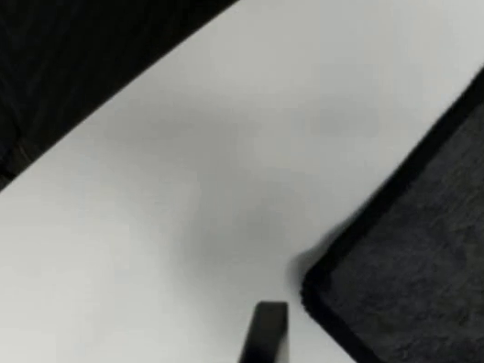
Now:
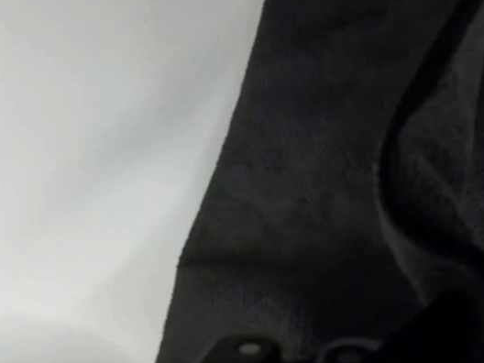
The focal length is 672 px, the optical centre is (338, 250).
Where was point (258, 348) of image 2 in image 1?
on the gripper
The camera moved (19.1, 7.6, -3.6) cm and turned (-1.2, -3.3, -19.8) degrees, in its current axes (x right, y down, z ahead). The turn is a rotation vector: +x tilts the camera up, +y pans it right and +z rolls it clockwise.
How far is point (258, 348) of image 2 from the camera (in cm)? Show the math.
Same point in image 1: it moves with the camera, so can't triangulate
Depth by eye ≈ 12.3 cm
